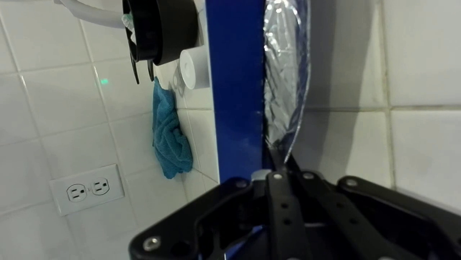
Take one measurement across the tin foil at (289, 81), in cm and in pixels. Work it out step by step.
Actual size ≈ 2.7 cm
Edge pixels: (264, 81), (308, 81)
Size in pixels = 308 - 264 = 44 px
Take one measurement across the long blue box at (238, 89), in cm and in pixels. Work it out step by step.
Actual size ≈ 3.1 cm
Edge pixels: (212, 91), (263, 89)
Size in pixels = √((263 - 212)² + (91 - 89)²) = 51 px
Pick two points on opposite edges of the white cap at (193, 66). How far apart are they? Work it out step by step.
Actual size ≈ 3.7 cm
Edge pixels: (193, 48), (195, 88)
Size in pixels = √((195 - 193)² + (88 - 48)²) = 40 px
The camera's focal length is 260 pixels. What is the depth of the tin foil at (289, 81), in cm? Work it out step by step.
Distance = focal length · actual size / size in pixels = 260 · 2.7 / 44 = 16.0 cm
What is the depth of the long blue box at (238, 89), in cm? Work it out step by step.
Distance = focal length · actual size / size in pixels = 260 · 3.1 / 51 = 15.8 cm
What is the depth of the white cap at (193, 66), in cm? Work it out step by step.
Distance = focal length · actual size / size in pixels = 260 · 3.7 / 40 = 24.1 cm
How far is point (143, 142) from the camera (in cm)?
55.7
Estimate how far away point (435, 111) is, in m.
0.122
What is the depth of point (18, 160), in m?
0.459
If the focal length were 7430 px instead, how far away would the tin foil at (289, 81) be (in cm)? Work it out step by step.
Distance = focal length · actual size / size in pixels = 7430 · 2.7 / 44 = 455.9 cm
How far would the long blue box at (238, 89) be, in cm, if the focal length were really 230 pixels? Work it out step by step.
Distance = focal length · actual size / size in pixels = 230 · 3.1 / 51 = 14.0 cm
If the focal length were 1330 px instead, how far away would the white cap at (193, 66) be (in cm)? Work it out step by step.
Distance = focal length · actual size / size in pixels = 1330 · 3.7 / 40 = 123.0 cm
